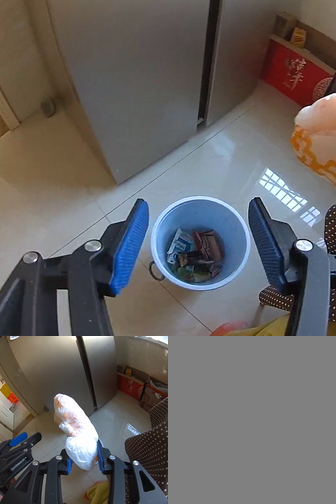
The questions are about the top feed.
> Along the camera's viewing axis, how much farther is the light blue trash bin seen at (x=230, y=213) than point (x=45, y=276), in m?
0.477m
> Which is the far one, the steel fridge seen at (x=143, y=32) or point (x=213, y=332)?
Point (x=213, y=332)
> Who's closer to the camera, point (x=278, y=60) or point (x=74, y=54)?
Point (x=74, y=54)
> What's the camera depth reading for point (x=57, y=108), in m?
1.114m
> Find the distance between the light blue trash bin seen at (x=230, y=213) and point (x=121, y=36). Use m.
0.492m
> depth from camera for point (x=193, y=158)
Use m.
0.934m
